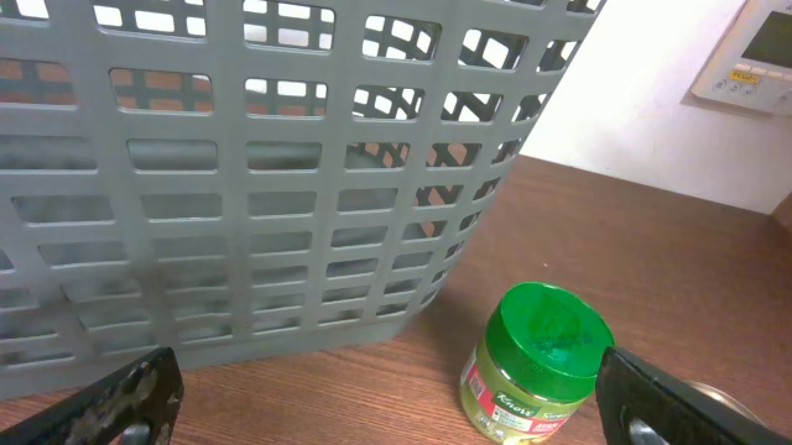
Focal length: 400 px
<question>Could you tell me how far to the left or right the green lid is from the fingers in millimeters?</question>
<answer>Looks like 83 millimetres to the right.</answer>
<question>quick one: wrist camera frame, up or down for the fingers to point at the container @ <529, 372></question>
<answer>It has to go down to point at the container @ <529, 372>.</answer>
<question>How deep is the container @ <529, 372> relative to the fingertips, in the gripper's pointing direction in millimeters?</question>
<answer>About 83 millimetres.</answer>
